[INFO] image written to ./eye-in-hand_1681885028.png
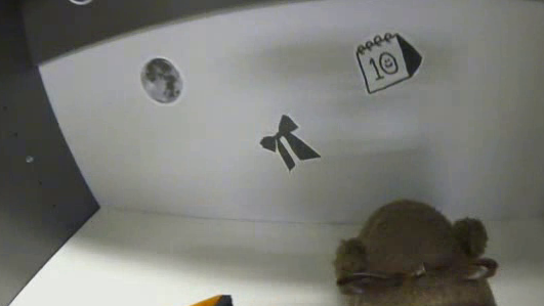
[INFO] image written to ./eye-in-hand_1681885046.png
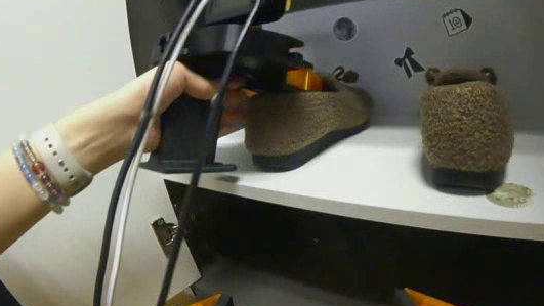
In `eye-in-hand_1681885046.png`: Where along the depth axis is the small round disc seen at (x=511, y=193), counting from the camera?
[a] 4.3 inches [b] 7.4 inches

b

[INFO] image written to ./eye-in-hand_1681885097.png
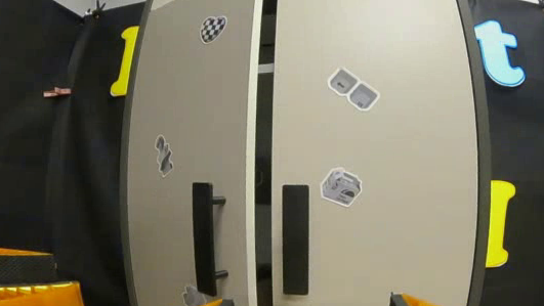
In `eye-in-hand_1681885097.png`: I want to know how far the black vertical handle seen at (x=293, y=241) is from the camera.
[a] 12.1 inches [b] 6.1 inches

a

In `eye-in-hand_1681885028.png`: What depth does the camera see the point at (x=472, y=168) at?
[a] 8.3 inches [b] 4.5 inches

a

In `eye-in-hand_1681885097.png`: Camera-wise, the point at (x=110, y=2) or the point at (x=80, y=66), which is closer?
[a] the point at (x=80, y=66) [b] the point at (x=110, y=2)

a

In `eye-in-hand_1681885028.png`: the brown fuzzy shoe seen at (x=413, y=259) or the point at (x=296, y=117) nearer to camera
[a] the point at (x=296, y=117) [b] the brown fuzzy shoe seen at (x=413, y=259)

b

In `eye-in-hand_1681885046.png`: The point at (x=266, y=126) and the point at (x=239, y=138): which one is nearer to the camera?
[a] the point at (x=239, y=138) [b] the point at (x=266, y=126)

b

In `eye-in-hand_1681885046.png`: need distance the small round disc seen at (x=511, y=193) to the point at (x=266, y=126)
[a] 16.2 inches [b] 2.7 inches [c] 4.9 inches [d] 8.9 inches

d

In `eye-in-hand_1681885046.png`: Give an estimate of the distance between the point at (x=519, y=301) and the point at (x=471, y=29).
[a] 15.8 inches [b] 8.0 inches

a

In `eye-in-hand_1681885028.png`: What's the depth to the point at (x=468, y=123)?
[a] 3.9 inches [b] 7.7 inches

b

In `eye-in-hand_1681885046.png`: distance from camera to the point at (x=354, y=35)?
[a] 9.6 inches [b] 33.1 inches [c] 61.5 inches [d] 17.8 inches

d

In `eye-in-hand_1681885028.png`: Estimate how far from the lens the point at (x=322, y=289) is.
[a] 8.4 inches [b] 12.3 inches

a

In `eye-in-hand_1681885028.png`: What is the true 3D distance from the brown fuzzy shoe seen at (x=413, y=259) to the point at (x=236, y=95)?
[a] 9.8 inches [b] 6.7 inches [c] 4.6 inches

b

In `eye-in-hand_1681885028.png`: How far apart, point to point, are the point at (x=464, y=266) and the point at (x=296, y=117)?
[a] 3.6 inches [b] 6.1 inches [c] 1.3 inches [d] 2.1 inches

b

